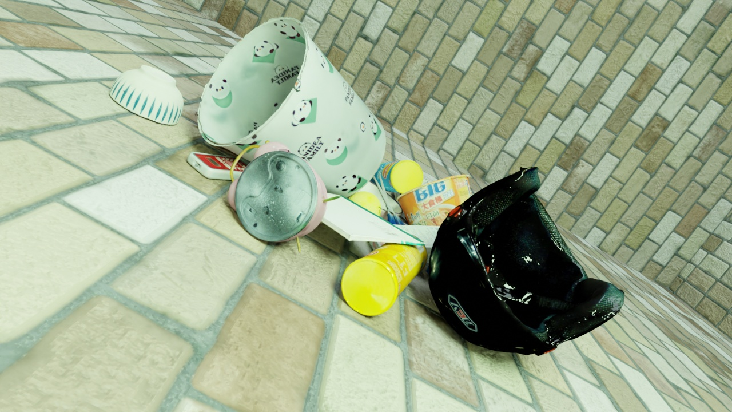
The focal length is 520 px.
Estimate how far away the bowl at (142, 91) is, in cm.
88.4
